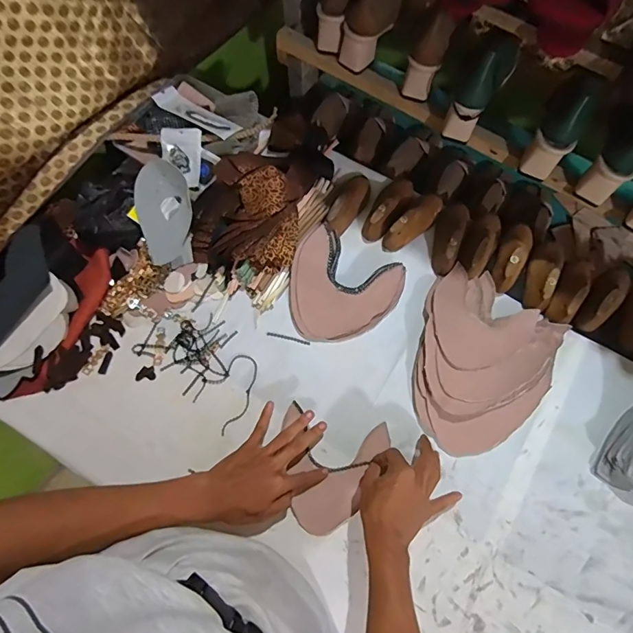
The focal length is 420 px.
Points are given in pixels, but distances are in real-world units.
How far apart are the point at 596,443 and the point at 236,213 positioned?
2.166 ft

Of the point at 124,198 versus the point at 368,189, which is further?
the point at 368,189

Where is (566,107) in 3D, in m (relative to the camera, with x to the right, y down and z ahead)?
(0.343, -0.287, 0.578)

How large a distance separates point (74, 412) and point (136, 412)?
9.2 cm

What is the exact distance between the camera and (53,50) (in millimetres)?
626

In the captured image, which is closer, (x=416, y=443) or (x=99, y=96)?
(x=416, y=443)

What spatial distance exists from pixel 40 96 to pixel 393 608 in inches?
32.35

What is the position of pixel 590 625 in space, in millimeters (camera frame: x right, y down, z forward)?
(362, 408, 557)

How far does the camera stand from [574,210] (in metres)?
0.920

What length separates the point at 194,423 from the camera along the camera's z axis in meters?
0.631

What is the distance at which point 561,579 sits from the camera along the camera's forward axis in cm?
57.4

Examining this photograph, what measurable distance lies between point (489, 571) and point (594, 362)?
1.180ft

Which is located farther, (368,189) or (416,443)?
(368,189)

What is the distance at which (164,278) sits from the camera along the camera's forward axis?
70.2 cm

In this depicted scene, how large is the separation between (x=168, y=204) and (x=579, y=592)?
0.830 metres

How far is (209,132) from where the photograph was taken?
741 mm

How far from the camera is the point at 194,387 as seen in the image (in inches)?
25.66

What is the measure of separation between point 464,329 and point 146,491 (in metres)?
0.486

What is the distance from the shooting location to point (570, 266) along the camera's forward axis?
71.3 cm

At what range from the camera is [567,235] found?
2.932 ft

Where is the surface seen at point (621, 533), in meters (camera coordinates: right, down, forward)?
(0.430, 0.306, 0.594)
